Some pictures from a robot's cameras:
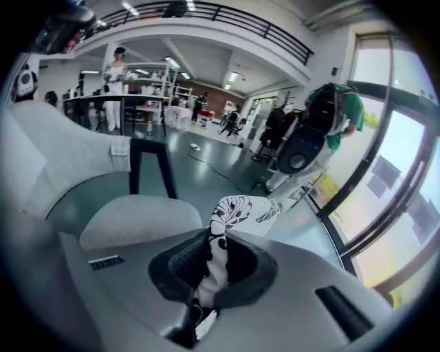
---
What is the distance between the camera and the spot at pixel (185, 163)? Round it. 1.4 meters
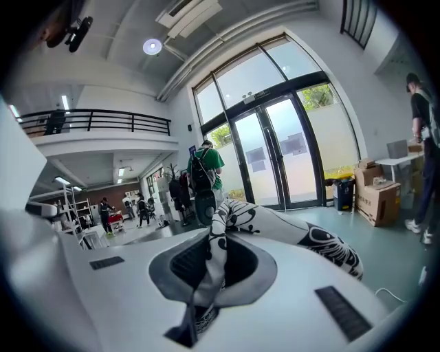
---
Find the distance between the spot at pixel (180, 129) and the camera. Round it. 3.3 meters
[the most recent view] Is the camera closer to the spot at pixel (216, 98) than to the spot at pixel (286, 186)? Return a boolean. false
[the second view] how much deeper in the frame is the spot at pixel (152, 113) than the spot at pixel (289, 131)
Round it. 1.3 meters
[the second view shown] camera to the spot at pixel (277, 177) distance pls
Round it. 2.1 meters
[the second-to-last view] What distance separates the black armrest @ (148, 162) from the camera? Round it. 1.2 meters
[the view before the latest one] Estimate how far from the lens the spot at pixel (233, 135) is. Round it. 5.4 meters
